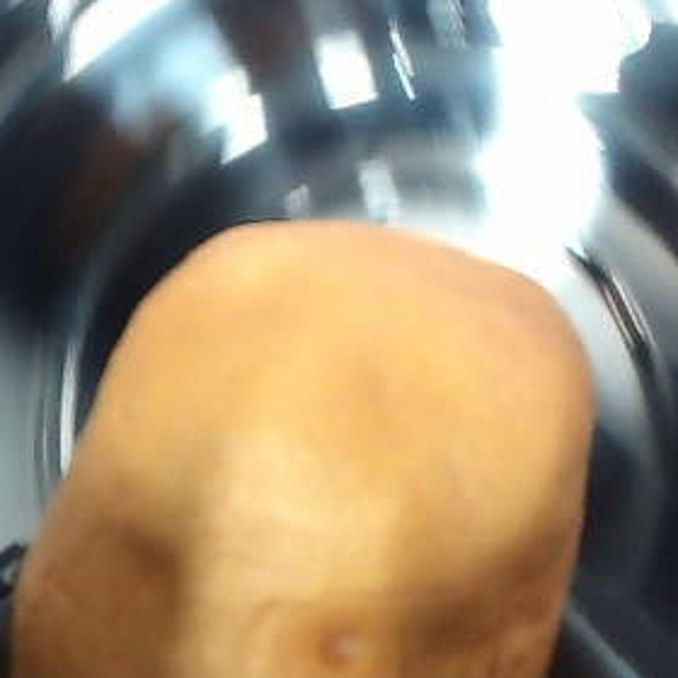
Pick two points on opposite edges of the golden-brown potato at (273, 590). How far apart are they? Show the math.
Physical size ≈ 4.7 cm
Edge pixels: (39, 532), (551, 660)
Size in pixels = √((551 - 39)² + (660 - 532)²) = 528 px
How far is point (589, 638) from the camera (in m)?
0.097
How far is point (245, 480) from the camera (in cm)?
8.6
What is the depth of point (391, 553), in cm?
8.4
